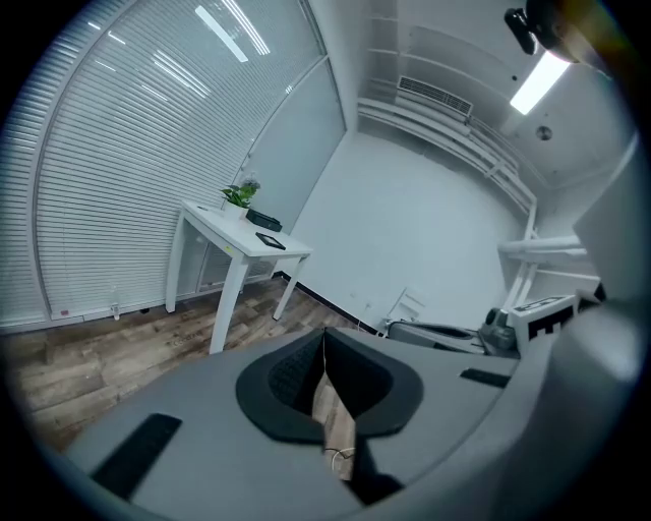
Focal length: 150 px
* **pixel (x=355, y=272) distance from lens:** 2.0 metres
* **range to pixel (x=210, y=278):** 1.1 metres
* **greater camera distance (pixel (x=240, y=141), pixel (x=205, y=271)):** pixel (x=205, y=271)
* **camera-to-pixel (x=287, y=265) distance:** 2.2 metres
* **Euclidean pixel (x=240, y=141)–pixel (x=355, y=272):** 1.8 metres
